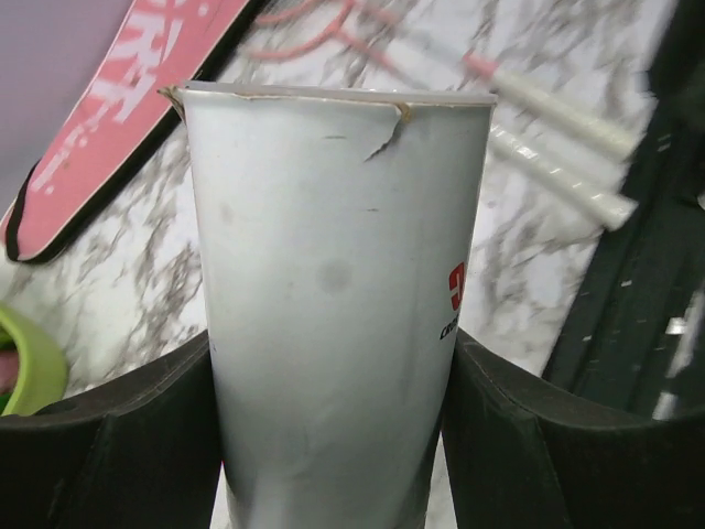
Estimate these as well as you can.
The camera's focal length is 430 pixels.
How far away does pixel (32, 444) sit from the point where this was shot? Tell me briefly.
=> 2.0 inches or so.
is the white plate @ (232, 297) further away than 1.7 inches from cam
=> This photo doesn't show any white plate.
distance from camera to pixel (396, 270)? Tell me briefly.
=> Looks like 3.2 inches.
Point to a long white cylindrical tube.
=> (331, 198)
